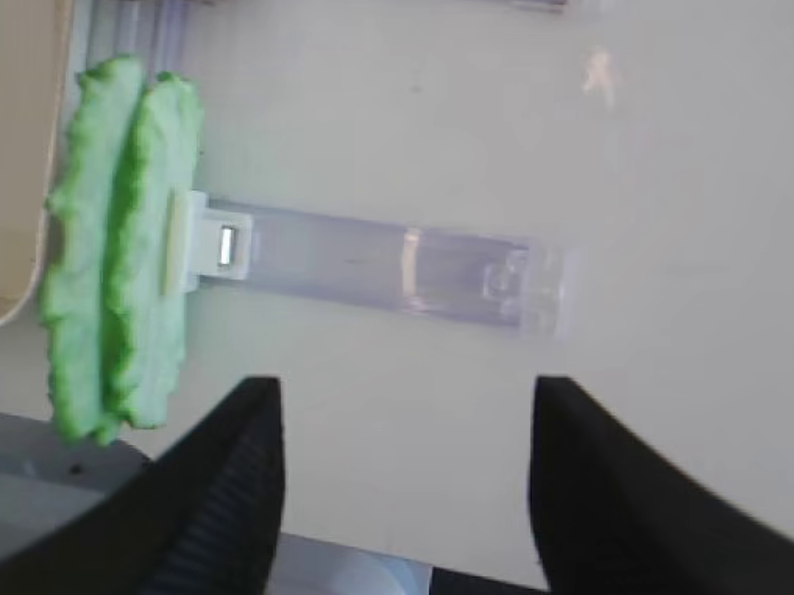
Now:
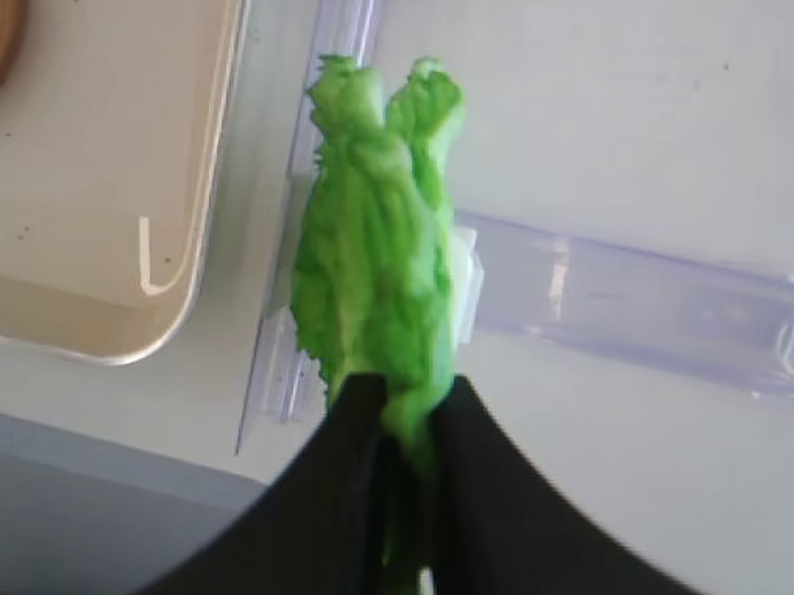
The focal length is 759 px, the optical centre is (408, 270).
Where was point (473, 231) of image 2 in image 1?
[247, 216]
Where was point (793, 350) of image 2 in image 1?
[488, 288]
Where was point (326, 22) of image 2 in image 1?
hidden
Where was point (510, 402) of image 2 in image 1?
[291, 348]
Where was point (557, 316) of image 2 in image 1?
[318, 277]
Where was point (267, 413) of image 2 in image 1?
hidden
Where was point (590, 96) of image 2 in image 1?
[323, 116]
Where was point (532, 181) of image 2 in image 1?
[290, 179]
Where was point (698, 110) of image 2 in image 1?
[397, 119]
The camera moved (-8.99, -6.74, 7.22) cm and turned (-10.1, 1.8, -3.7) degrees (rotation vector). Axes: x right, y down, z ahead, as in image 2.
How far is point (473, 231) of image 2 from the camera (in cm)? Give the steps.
Same point in image 1: (247, 216)
Lens distortion: small
Without the rotation = (247, 216) rotated by (10.1, -1.8, 3.7) degrees = (225, 66)
Disparity in x = 225 - 473 = -248 px
Pixels from centre = 225 - 408 = -183 px
Depth = (focal length · move right - pixels from centre · move ahead) / disparity = (759 · (-8.99) - (-183) · 7.22) / (-248) = (-6823.41 - (-1321.26)) / (-248) = -5502.15 / (-248) = 22.2 cm
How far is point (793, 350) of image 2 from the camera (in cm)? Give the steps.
Same point in image 1: (488, 288)
Lens distortion: small
Without the rotation = (488, 288) rotated by (10.1, -1.8, 3.7) degrees = (468, 158)
Disparity in x = 468 - 793 = -325 px
Pixels from centre = 468 - 408 = 60 px
Depth = (focal length · move right - pixels from centre · move ahead) / disparity = (759 · (-8.99) - 60 · 7.22) / (-325) = (-6823.41 - 433.2) / (-325) = -7256.61 / (-325) = 22.3 cm
